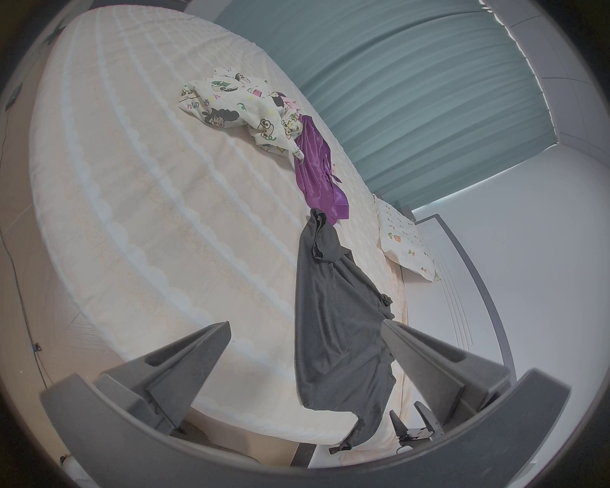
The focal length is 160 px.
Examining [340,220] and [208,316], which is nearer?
[208,316]

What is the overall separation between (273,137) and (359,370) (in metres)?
0.518

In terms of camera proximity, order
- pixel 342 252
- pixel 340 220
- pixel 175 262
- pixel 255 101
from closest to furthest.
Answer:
pixel 175 262 < pixel 255 101 < pixel 342 252 < pixel 340 220

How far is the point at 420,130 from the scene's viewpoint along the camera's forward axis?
108.6cm

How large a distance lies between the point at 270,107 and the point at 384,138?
4.808ft

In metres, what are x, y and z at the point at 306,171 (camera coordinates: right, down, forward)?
(0.005, -0.183, 0.394)

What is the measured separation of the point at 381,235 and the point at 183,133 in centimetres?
87.8

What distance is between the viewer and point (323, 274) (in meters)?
0.310

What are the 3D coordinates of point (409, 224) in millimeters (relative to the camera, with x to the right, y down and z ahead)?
(807, -148, 1126)

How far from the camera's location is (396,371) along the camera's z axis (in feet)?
1.500

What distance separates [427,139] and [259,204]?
5.586ft

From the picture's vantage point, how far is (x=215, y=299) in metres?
0.157

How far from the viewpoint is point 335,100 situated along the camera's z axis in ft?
3.890

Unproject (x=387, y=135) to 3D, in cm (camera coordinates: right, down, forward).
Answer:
(75.3, -98.4, 122.8)

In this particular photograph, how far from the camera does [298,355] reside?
0.202 meters

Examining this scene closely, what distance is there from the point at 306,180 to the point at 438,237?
1131 mm

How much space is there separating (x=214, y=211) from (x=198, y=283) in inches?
3.65

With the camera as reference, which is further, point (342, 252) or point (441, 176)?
point (441, 176)

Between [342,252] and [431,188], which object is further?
[431,188]

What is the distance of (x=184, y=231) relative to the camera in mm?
154

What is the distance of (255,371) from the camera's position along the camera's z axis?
15.5cm

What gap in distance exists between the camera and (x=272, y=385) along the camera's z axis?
0.160 meters

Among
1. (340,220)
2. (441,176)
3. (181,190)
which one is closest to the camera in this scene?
(181,190)
